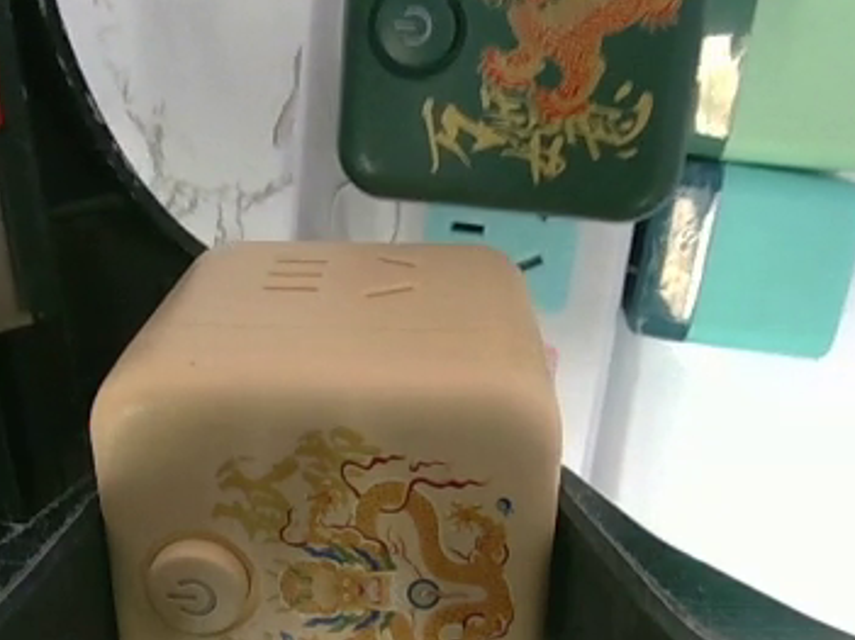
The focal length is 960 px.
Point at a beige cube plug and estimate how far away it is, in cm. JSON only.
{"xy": [330, 468], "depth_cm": 11.2}
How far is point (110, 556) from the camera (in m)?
0.12
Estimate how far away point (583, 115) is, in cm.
14.8
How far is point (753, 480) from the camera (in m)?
0.25
